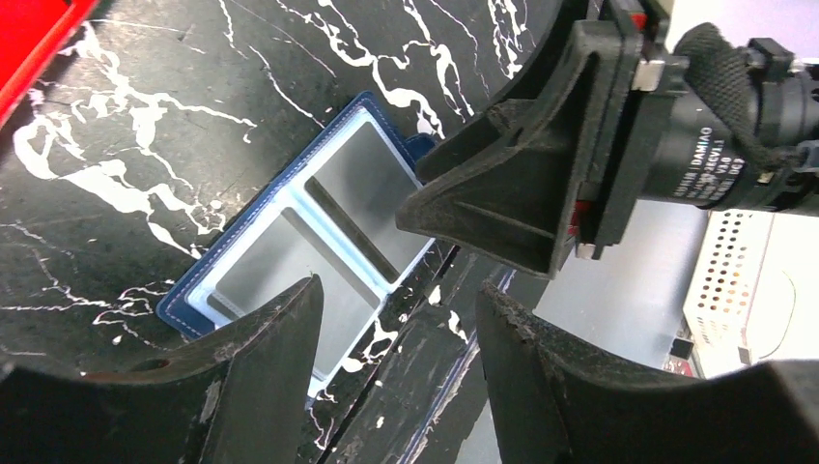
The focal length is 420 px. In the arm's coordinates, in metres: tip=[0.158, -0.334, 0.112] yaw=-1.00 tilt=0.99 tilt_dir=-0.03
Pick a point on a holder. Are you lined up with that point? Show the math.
Holder: at (342, 238)
Going straight down, the gripper lands at: (287, 255)
Gap right in the image ≈ 0.032 m
Gap up in the image ≈ 0.006 m
Image right, in the arm's axes = (cos(yaw), sin(yaw)) = (cos(-1.00), sin(-1.00)) = (0.540, -0.841)
Image up, in the arm's axes = (-sin(yaw), cos(yaw)) = (0.841, 0.540)
Move = gap right · image right + gap up · image up = 0.032 · (0.540, -0.841) + 0.006 · (0.841, 0.540) = (0.022, -0.024) m
New position = tip + move = (0.158, -0.334) + (0.022, -0.024) = (0.180, -0.358) m
Length of the move = √(0.022² + (-0.024)²) = 0.033 m
Lined up (within 0.02 m)? 0.033 ≥ 0.02, so no
